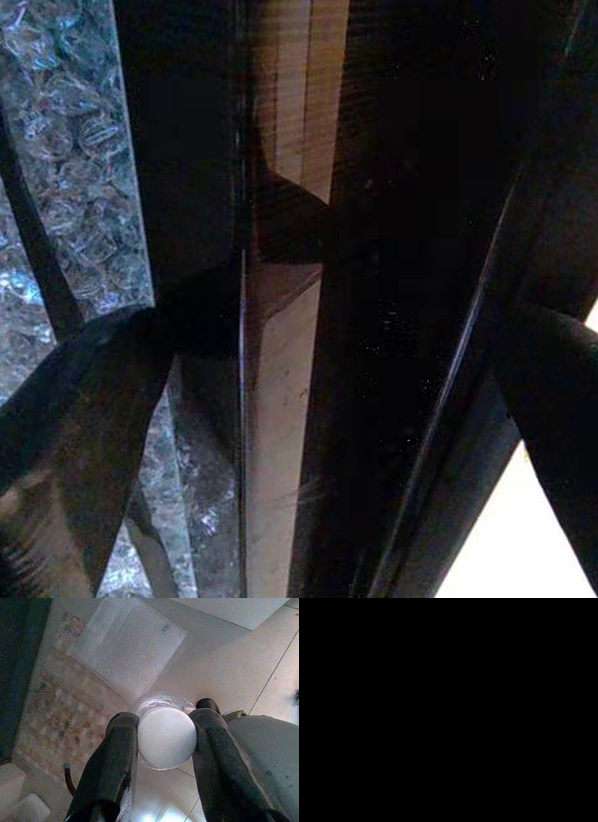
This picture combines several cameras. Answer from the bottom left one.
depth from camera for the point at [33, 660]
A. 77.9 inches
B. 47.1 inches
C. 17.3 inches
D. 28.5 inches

D

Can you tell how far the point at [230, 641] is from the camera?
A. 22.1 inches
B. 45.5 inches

A

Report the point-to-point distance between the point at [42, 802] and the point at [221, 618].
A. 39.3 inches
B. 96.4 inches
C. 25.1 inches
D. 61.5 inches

A

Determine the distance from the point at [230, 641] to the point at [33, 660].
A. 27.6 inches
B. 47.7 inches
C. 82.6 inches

A

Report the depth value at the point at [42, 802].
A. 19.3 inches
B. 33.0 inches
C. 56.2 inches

B

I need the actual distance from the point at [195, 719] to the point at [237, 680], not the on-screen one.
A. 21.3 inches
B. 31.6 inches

A

